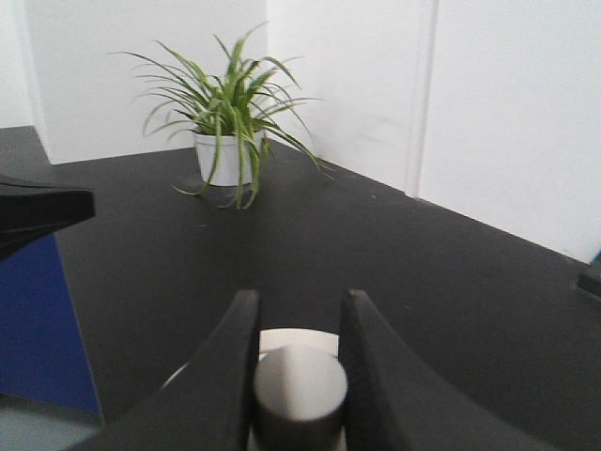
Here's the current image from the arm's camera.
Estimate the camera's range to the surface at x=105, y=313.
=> 25.0 inches
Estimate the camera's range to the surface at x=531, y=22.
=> 30.3 inches
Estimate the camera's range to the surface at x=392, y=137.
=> 44.0 inches
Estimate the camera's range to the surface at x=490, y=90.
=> 33.8 inches
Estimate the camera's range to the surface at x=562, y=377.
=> 21.0 inches
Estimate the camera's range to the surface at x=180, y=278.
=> 28.5 inches
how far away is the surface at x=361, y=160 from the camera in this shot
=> 48.8 inches
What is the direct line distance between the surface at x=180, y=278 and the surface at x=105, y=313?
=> 4.8 inches
